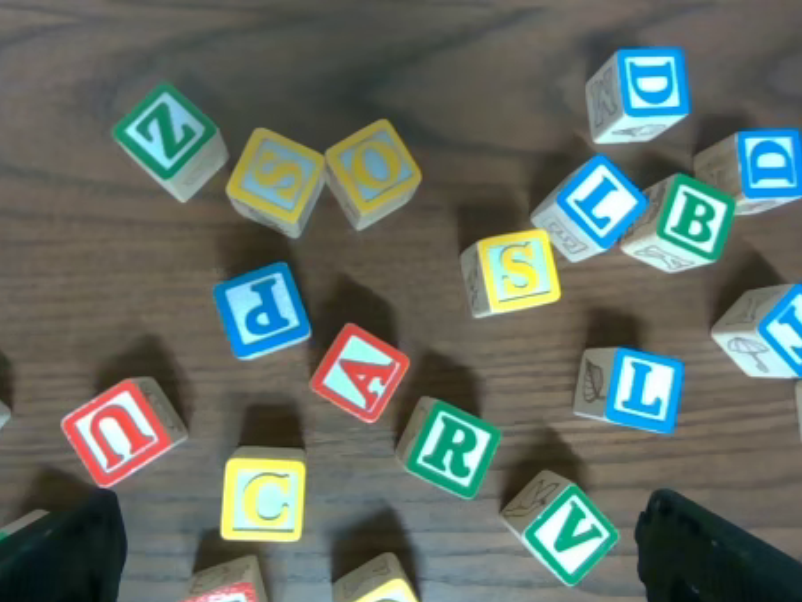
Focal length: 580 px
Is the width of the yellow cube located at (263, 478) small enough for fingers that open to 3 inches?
Yes.
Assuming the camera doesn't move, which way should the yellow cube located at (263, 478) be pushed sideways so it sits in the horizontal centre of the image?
right
